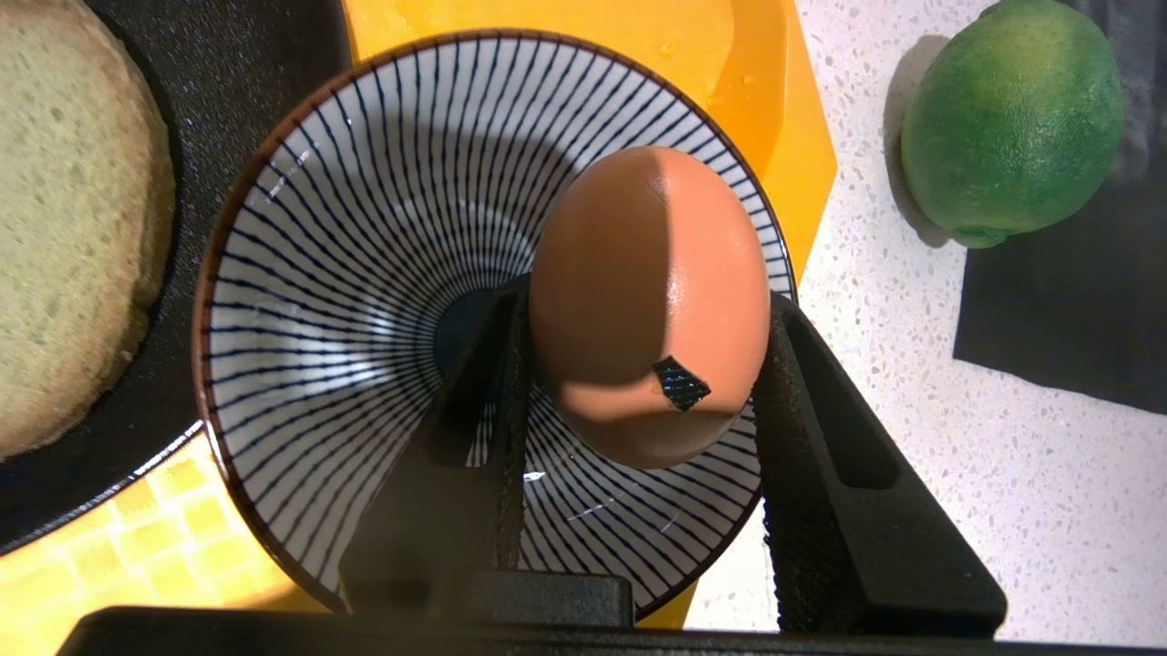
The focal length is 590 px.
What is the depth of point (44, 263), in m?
0.103
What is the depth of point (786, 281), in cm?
12.5
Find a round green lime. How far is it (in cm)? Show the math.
Position in the image: (1013, 119)
Edge pixels: (934, 59), (1096, 190)
Span in the image = sqrt((1096 - 934)**2 + (190 - 59)**2) = 208 px
True span ~ 6.9 cm
Depth = focal length * true span / span in the image = 590 * 6.9 / 208 = 19.6 cm
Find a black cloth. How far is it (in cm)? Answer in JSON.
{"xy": [1058, 309], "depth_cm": 26.4}
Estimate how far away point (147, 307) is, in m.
0.113
